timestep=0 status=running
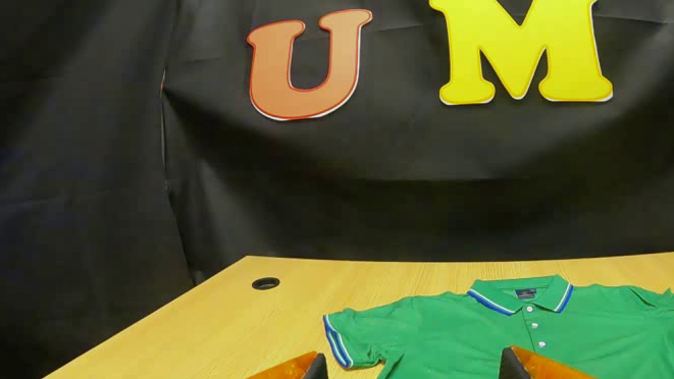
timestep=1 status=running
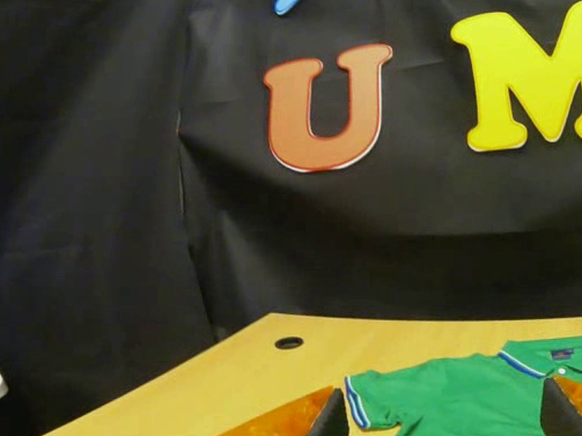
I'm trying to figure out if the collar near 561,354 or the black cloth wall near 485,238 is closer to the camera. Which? collar
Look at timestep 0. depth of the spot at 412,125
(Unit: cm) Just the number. 61.7
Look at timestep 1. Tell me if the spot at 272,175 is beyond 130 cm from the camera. no
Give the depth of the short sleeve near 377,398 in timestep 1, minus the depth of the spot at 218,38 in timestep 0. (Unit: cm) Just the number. -34.1
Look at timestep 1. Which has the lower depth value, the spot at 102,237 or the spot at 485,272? spot at 485,272
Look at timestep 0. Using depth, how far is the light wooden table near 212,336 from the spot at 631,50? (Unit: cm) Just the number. 89.1
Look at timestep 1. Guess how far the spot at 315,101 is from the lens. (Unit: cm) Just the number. 75.1
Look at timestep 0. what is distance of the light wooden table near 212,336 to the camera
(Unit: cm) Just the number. 41.7
